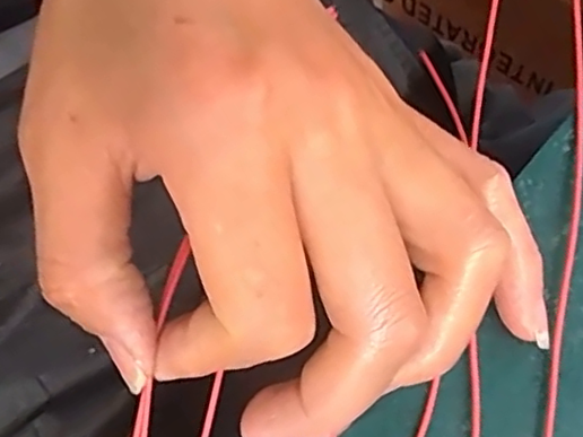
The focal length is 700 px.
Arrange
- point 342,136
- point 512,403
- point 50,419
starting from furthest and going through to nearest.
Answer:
point 50,419 > point 512,403 > point 342,136

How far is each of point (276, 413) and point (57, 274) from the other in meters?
0.05

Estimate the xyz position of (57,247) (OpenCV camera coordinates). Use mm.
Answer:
(-47, 6, 147)

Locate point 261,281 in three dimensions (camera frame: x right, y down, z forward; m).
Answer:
(-0.005, 0.012, 0.125)

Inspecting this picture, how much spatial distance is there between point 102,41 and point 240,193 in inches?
1.65

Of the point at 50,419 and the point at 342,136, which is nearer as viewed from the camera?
the point at 342,136

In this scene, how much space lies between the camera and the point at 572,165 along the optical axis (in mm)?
170

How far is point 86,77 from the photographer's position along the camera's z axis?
142mm

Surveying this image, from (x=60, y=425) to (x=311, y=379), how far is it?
8.62 inches

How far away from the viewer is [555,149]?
0.17 m

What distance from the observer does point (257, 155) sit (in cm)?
12.3

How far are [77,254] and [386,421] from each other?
0.08 meters

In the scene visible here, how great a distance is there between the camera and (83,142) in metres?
0.14

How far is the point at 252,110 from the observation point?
0.400 feet

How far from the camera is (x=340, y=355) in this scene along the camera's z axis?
0.14 m

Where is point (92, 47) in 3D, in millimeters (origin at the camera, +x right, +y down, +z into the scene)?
(-37, -31, 141)

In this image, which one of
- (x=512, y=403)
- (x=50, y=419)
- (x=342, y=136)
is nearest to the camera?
(x=342, y=136)

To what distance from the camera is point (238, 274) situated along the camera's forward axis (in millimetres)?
125

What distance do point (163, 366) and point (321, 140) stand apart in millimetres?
59

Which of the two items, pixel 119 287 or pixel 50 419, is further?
pixel 50 419

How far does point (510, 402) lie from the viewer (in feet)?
0.50
